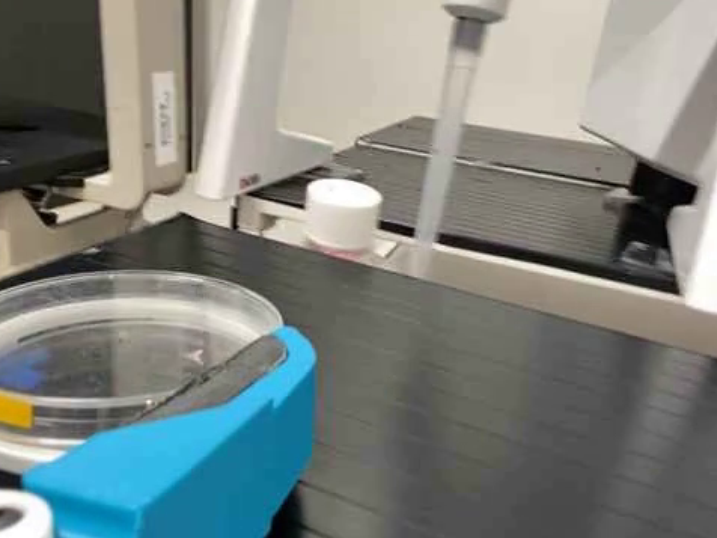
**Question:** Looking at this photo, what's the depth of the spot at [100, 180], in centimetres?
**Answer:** Somewhere near 40.5 cm.

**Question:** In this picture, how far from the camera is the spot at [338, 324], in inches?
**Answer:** I'd estimate 11.1 in.

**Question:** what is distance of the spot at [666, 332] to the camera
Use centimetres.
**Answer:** Its depth is about 37.2 cm.

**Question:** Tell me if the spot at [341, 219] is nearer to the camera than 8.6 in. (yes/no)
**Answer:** no

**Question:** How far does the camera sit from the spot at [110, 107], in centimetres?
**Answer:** It's about 37.9 cm away.

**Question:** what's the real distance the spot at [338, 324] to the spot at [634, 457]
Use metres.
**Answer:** Around 0.124 m, point to point.

